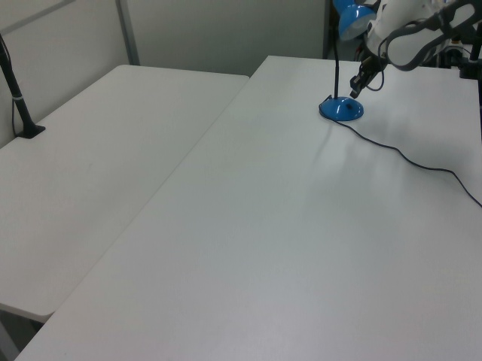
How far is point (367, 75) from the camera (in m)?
1.291
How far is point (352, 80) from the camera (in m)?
1.284
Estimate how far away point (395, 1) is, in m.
1.105
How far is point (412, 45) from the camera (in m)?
1.038
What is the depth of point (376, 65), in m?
1.239
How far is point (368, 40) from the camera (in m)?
1.220
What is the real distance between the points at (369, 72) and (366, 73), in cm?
1.7
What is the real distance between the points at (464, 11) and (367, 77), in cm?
36.8
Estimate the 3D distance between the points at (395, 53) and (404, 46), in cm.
2.7
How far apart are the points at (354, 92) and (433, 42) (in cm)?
36.3
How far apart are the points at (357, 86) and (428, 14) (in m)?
0.264
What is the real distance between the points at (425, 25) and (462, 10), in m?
0.081
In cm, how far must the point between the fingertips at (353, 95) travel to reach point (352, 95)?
1.7
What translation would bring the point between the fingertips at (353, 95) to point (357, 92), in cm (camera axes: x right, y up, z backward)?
0.5, 0.5, 2.4
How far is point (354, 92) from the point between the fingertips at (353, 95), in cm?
2.6
